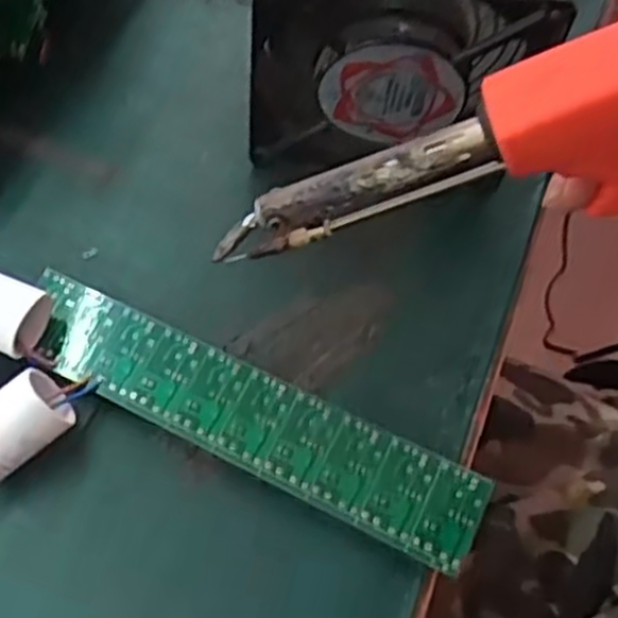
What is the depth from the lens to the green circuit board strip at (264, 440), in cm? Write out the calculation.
Edges: (52, 319), (477, 531)
True span across the line of sight: about 19.1 cm
Apparent span = sqrt((477 - 52)^2 + (531 - 319)^2) = 475 px
Focal length: about 850 px
Depth = focal length * true span / apparent span = 850 * 19.1 / 475 = 34.2 cm
